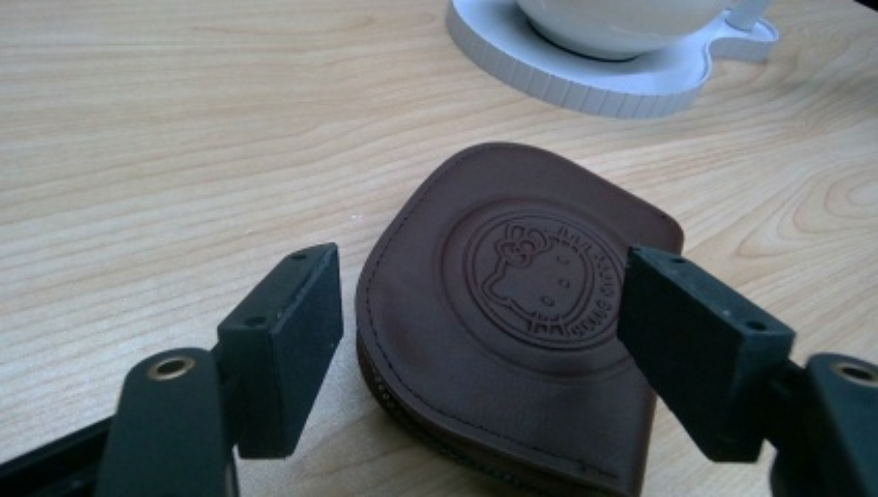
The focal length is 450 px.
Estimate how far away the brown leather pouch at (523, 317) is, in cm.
11.9
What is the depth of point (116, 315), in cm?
12.6
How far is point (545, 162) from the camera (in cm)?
15.9
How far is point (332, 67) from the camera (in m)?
0.227
